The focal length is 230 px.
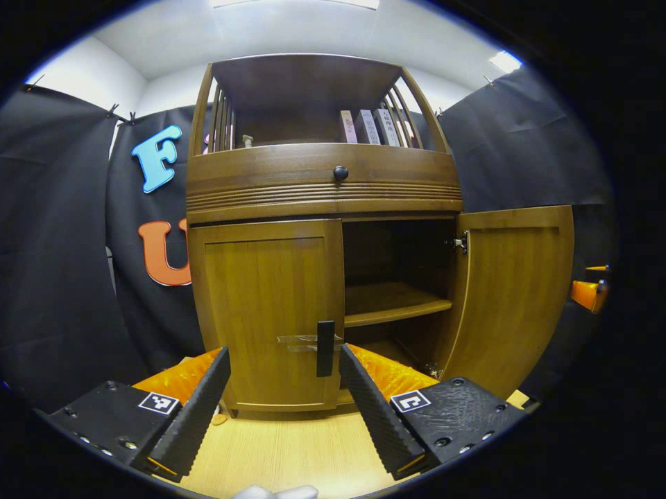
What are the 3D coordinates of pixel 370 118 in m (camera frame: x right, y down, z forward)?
(0.142, -0.471, 0.590)

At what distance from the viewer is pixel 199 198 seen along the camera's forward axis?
12.77 inches

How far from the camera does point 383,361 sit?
0.119 meters

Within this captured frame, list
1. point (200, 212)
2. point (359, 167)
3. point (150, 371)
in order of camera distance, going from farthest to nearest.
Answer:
1. point (150, 371)
2. point (359, 167)
3. point (200, 212)

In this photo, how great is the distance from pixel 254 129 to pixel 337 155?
0.519m

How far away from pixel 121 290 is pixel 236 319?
2.520 feet

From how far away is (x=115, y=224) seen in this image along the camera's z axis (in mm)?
588

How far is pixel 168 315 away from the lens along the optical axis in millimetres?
693

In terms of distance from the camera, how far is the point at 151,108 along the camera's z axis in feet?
2.074

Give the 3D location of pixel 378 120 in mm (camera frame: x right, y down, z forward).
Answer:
(173, -476, 607)

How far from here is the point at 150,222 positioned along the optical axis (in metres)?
0.664

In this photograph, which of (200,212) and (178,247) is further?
(178,247)

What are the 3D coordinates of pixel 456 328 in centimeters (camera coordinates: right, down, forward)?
(28.5, 19.2, 41.1)

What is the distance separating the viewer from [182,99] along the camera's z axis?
2.247 feet

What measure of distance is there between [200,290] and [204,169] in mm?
252

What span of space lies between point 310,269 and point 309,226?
8.2 centimetres

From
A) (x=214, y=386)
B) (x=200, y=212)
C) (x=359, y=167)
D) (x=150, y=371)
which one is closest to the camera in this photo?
(x=214, y=386)

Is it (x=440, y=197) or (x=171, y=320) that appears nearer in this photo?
(x=440, y=197)

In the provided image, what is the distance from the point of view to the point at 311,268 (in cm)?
37.2

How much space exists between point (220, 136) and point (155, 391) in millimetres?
661

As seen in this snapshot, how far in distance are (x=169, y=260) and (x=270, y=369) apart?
25.40 inches

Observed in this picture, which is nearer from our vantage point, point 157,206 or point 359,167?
point 359,167

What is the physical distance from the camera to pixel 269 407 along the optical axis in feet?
1.303
